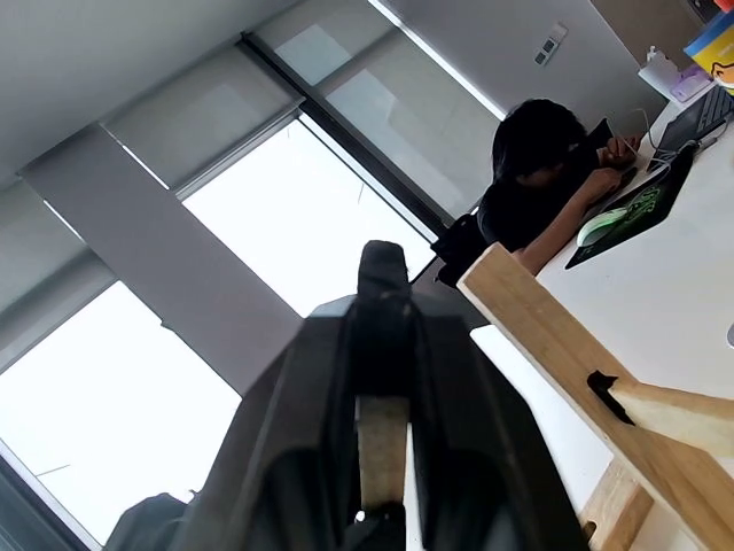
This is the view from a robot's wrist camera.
Which is farther out, the spot at pixel x=562, y=428 or the spot at pixel x=249, y=299?

the spot at pixel x=249, y=299

The spot at pixel x=140, y=164 from the spot at pixel x=710, y=365, distance? Report lengths in m. No need to be exact.

2.2 m

How far is the spot at pixel x=140, y=164 from me, looking through this camera? Report lengths in m. No need to be exact.

1.7 m

what is distance between the spot at pixel x=562, y=428 and the spot at pixel x=249, y=299
Report lengths in m. No need to be exact.

1.6 m

Work out how far the spot at pixel x=132, y=245 is from the camera's viewpoint. Report lengths in m. No need to be exact.

1.7 m

